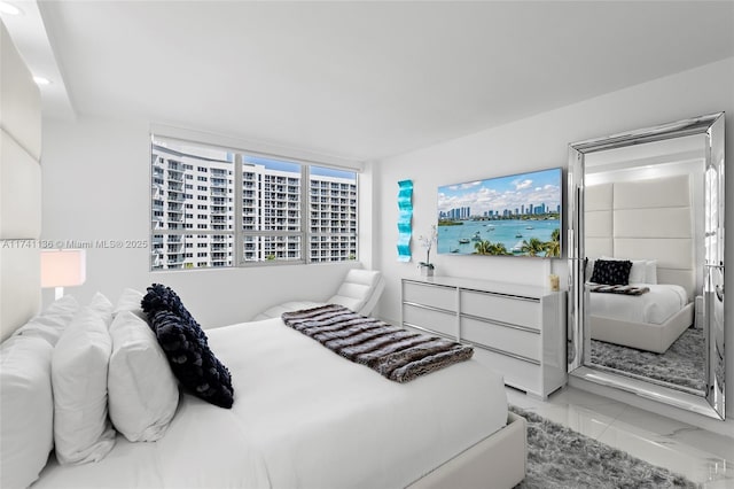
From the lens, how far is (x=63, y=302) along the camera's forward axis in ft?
6.13

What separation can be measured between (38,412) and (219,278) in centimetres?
321

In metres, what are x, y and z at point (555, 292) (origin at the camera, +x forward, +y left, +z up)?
(3.12, -1.68, -0.42)

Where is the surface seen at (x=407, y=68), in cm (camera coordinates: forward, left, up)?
(250, -29, 126)

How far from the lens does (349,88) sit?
2840 mm

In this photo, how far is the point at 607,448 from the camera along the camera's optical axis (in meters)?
2.19

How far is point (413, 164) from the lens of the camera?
479cm

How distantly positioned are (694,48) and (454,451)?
286 cm

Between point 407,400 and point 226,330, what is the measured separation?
1.58m

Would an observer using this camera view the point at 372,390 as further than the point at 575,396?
No

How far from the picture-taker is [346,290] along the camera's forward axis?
16.0 ft

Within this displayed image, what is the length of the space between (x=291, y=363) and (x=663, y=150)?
3034mm

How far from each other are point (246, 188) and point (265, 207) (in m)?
0.35

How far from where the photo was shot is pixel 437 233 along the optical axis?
441 cm

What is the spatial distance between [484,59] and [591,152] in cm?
136

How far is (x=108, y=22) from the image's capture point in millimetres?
1995

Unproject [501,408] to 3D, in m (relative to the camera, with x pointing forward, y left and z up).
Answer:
(1.82, -0.70, -0.85)

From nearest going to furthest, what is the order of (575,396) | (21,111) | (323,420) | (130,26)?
1. (323,420)
2. (21,111)
3. (130,26)
4. (575,396)

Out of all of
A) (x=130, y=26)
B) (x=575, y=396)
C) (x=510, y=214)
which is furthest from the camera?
(x=510, y=214)

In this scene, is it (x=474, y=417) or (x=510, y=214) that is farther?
(x=510, y=214)

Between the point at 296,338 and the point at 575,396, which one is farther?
the point at 575,396

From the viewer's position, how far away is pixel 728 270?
2.38 metres

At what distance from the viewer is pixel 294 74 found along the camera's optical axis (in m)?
2.60
